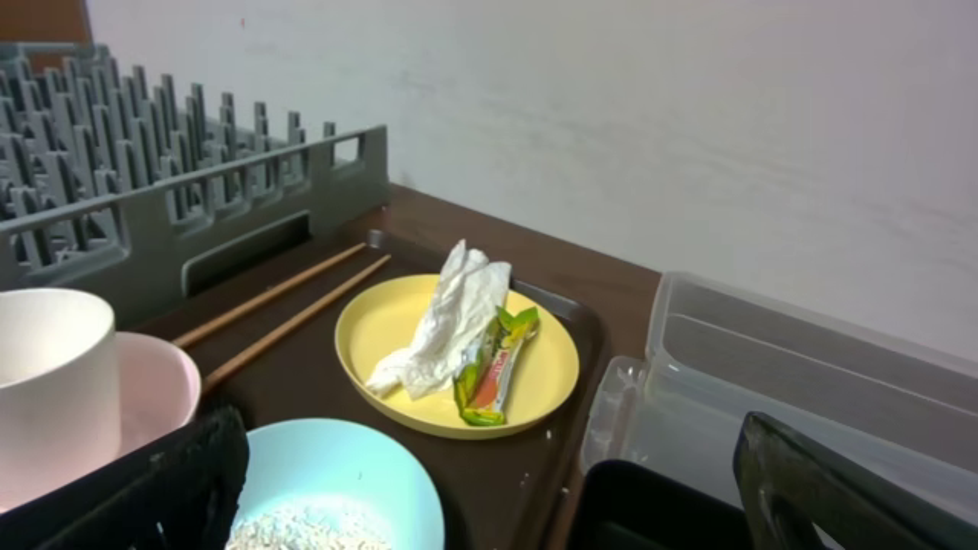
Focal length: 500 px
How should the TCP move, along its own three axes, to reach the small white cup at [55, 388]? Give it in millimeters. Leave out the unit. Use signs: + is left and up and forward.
(179, -57, 93)
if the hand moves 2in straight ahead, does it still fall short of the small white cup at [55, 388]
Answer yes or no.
Yes
